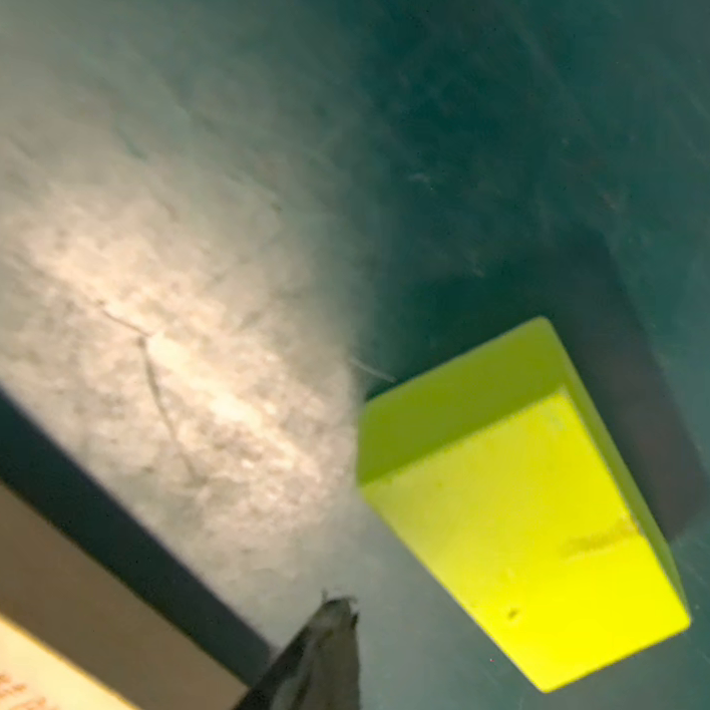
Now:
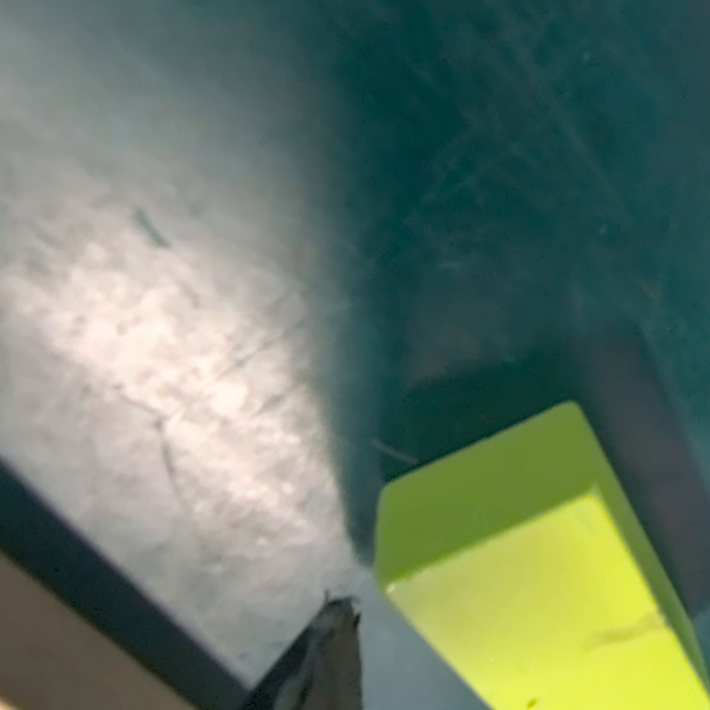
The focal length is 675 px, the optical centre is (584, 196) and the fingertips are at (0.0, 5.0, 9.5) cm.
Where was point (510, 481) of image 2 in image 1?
[484, 393]
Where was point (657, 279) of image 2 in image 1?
[619, 191]
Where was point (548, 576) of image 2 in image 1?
[523, 482]
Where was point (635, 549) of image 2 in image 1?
[606, 458]
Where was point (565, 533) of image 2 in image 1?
[538, 436]
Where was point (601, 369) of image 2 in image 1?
[568, 283]
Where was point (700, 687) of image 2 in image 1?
[674, 597]
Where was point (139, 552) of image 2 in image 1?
[127, 474]
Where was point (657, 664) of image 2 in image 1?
[632, 573]
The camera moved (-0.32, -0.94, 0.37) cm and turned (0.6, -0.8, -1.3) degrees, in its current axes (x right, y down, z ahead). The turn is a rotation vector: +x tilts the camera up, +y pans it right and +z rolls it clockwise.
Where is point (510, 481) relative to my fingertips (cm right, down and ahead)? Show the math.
Match in image 1: (484, 393)
Lens distortion: small
Corrected for the turn = (484, 393) rotated by (-0.6, 0.8, 1.3) degrees = (489, 398)
Parallax in y = 398 - 481 = -83 px
Pixels from centre = 398 - 196 = 202 px
Depth = (focal length * move down - pixels from centre * move ahead) / parallax = (675 * (-0.94) - 202 * 0.37) / (-83) = (-634.5 - 74.74) / (-83) = -709.24 / (-83) = 8.5 cm
Right of the camera ~ -0.9 cm
Down from the camera ~ 3.4 cm
Offset = (right, down, depth) - fingertips = (-0.9, 3.4, 8.5) - (0.0, 5.0, 9.5) = (-0.9, -1.6, -1.0) cm
Between the fingers? no
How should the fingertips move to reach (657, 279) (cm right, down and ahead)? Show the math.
Match in image 1: (619, 191)
Lens distortion: small, but non-square pixels can throw off triangulation
Depth ~ 8.6 cm
Right of the camera = (x - centre x) * depth / focal length = (657 - 584) * 8.6 / 675 = 0.9 cm
Down from the camera = (y - centre y) * depth / focal length = (279 - 196) * 8.6 / 675 = 1.1 cm
Offset = (right, down, depth) - fingertips = (0.9, 1.1, 8.6) - (0.0, 5.0, 9.5) = (0.9, -3.9, -0.9) cm
Between the fingers? no
